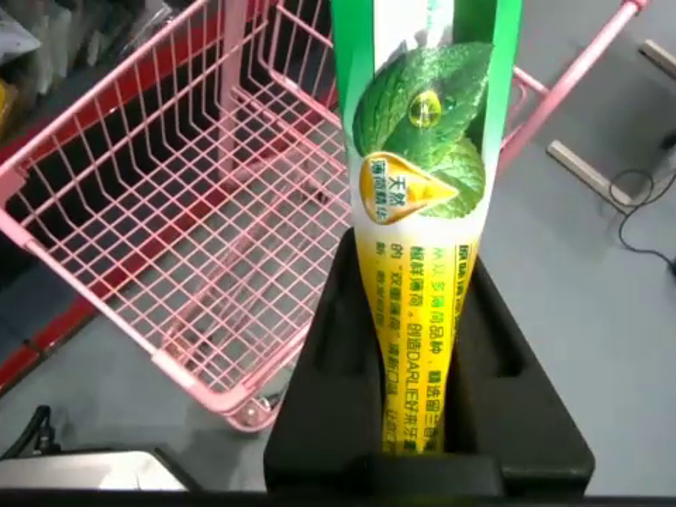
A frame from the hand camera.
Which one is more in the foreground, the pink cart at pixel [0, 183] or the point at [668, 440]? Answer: The pink cart at pixel [0, 183].
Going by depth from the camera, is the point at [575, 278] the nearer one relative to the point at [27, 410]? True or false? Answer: False.
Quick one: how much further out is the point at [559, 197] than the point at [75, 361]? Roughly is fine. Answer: 28 centimeters.
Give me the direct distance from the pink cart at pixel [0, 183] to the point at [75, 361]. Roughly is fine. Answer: 76 centimeters.
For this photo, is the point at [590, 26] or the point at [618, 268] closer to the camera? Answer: The point at [618, 268].
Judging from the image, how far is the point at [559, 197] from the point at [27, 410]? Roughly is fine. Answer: 147 centimeters.
